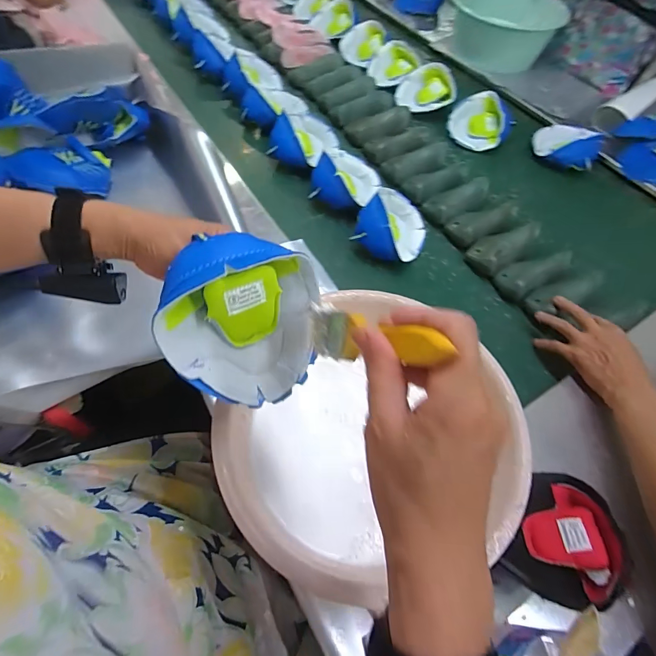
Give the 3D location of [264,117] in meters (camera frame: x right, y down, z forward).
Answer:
(-0.140, -0.469, 0.860)

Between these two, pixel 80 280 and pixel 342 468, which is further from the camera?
pixel 342 468

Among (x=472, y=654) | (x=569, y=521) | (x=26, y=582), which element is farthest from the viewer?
(x=569, y=521)

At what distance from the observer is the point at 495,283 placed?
697mm

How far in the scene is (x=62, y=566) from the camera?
0.217 m

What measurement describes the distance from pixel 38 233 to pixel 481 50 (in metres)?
1.293

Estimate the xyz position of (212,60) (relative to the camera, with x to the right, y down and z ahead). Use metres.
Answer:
(-0.284, -0.657, 0.951)

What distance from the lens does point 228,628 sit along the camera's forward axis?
366 mm

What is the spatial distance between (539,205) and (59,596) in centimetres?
96.7

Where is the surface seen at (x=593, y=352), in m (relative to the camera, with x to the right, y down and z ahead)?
(0.384, 0.035, 0.560)

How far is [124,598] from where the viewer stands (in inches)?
9.13

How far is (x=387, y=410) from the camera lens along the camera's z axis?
0.655ft

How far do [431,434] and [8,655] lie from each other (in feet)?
0.638

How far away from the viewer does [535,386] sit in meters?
0.610

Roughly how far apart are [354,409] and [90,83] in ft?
2.659

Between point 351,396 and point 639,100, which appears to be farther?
point 639,100

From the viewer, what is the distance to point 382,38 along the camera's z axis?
107.7 cm

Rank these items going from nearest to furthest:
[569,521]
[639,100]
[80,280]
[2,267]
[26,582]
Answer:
1. [26,582]
2. [2,267]
3. [80,280]
4. [569,521]
5. [639,100]

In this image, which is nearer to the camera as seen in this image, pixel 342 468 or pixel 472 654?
pixel 472 654

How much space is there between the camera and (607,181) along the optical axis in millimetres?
902

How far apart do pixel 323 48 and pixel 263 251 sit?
0.994 meters

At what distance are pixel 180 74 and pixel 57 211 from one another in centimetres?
94.1

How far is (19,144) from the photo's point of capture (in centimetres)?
65.5
